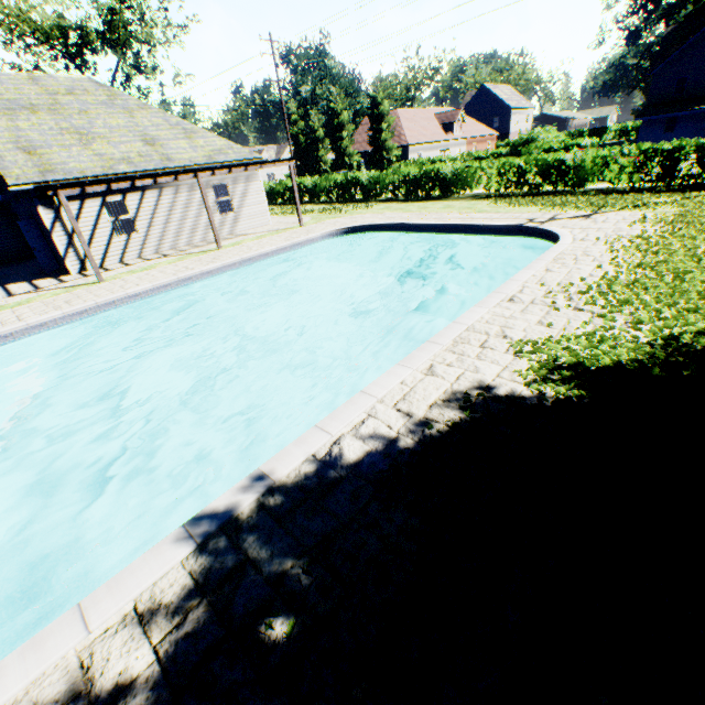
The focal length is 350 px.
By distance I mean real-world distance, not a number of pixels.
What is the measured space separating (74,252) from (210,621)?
17.0 meters

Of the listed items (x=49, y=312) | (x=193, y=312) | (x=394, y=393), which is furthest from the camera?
(x=193, y=312)

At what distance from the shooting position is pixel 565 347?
5.08 metres

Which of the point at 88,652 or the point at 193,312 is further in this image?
the point at 193,312

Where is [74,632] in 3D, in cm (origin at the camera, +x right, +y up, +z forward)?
(-202, -203, 256)

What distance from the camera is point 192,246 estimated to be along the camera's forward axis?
57.1 ft

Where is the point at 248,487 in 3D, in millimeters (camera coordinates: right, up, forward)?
(-1046, -1356, 3543)

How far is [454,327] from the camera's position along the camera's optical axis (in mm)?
6078

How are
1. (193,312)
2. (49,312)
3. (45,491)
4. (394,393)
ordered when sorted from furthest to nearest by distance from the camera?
1. (193,312)
2. (49,312)
3. (45,491)
4. (394,393)

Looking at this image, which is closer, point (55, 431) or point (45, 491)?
point (45, 491)

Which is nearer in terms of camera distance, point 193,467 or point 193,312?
point 193,467

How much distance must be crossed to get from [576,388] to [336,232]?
14127 mm

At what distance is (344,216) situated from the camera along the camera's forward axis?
20047 mm

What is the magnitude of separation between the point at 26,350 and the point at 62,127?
11.4 metres

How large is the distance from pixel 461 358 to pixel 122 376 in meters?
10.8

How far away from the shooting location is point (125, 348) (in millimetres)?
11336

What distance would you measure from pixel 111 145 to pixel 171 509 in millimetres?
16552

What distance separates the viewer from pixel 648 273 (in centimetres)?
714

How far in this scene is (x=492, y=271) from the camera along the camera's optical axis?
13.9m

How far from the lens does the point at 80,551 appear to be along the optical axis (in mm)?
5734

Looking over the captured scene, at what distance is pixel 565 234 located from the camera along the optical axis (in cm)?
1059

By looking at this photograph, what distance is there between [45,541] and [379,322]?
424 inches

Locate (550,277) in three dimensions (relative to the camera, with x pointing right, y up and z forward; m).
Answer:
(4.35, 1.66, 7.75)
